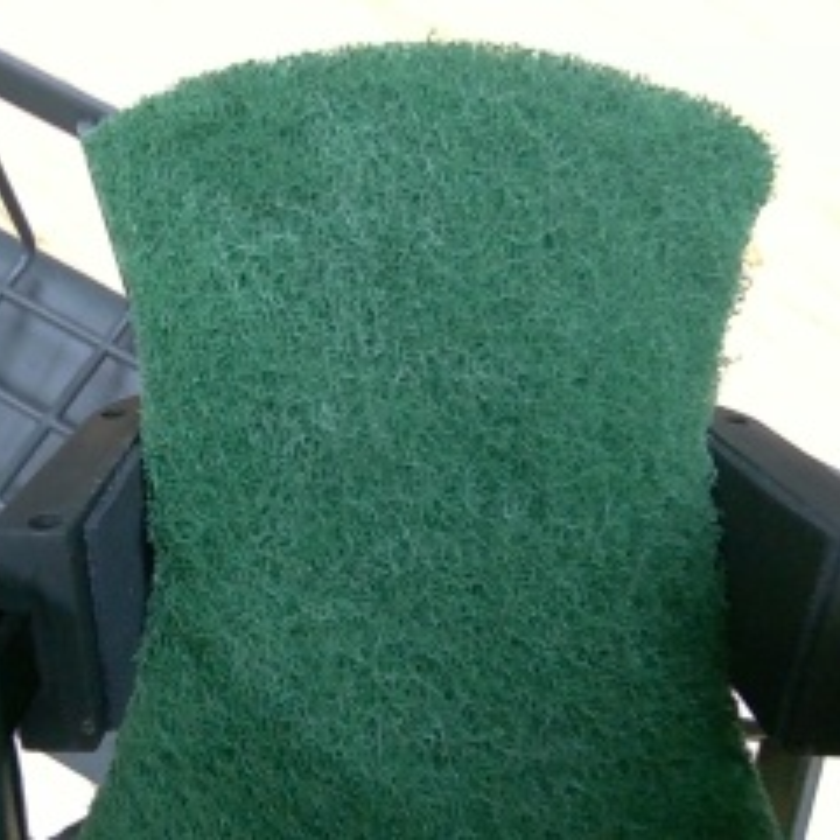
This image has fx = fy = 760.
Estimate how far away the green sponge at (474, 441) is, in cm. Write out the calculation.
True size: about 5.6 cm
Endpoints: (146, 443), (706, 440)
Size in the image = sqrt((706 - 146)^2 + (443 - 440)^2) = 560 px
Distance = focal length * true size / size in the image = 760 * 5.6 / 560 = 7.6 cm
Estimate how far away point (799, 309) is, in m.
0.25
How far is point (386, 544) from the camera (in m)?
0.07
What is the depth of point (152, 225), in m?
0.07
